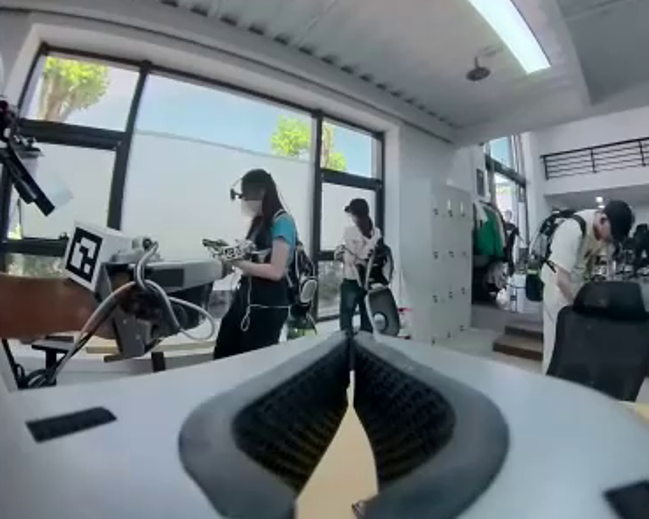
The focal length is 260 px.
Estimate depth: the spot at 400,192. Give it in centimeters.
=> Looks like 274.4 centimeters.
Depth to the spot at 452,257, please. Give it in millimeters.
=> Looks like 2698 millimeters.
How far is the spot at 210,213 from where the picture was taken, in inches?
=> About 83.8 inches.
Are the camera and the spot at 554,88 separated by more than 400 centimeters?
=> No
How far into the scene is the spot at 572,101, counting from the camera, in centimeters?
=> The spot at 572,101 sits about 179.3 centimeters away.
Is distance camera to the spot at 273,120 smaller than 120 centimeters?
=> No
